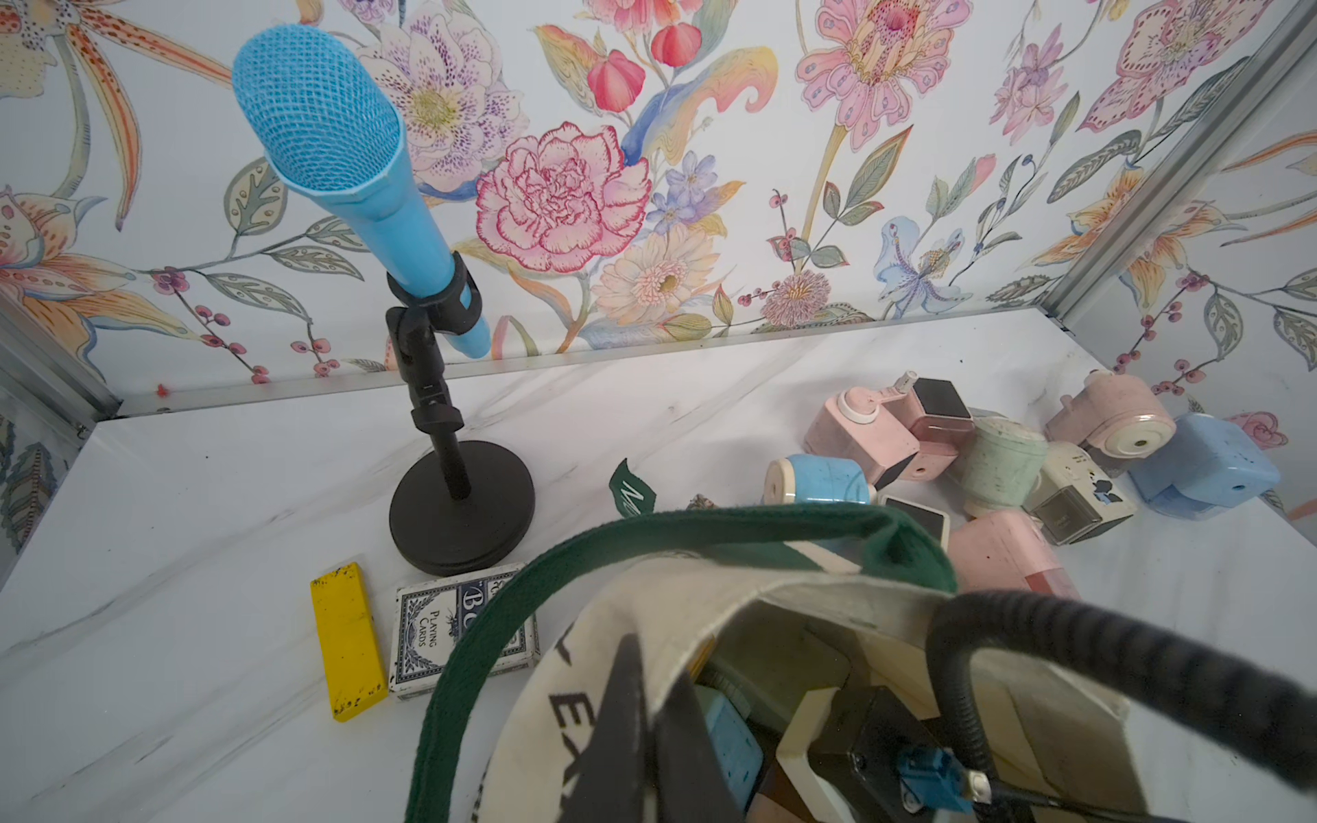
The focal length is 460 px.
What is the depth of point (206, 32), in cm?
28.3
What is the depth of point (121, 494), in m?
0.360
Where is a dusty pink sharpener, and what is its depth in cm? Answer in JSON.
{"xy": [857, 433], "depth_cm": 39.3}
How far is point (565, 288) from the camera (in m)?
0.472
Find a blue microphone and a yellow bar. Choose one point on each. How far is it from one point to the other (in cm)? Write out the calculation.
Blue microphone: at (326, 124), depth ≈ 15.5 cm
Yellow bar: at (354, 670), depth ≈ 29.4 cm
Difference across the image ≈ 26.1 cm
Depth difference = 29.4 - 15.5 = 13.9 cm
Total distance = √(difference across the image² + depth difference²) = √(26.1² + 13.9²) = 29.6 cm
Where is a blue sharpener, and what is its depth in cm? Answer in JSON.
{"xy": [1191, 481], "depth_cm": 42.4}
